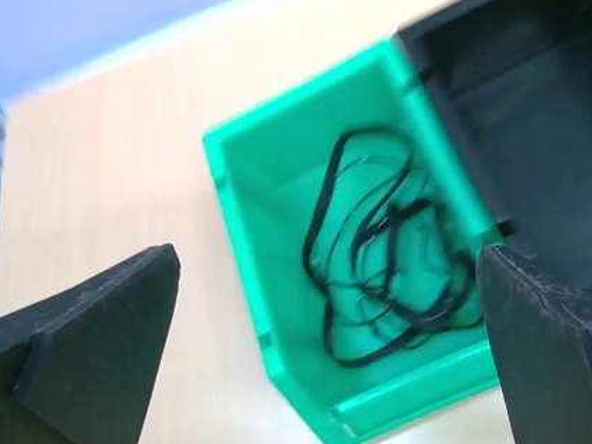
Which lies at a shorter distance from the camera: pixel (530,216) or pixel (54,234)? Pixel (530,216).
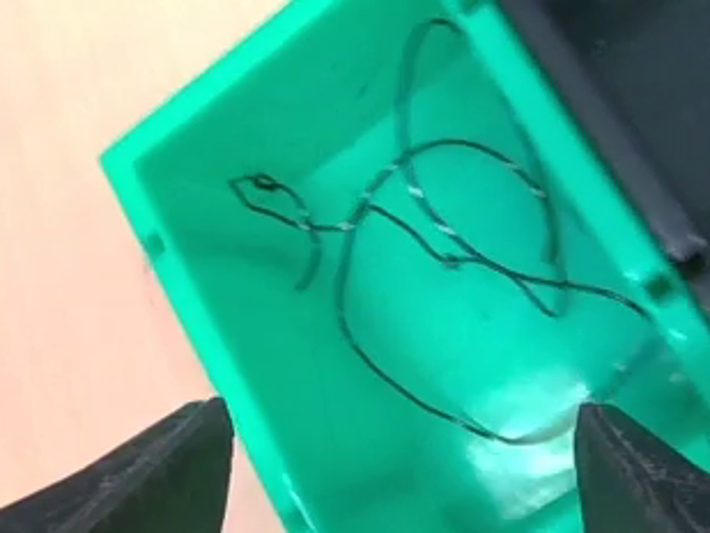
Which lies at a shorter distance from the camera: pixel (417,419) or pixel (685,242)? Pixel (685,242).
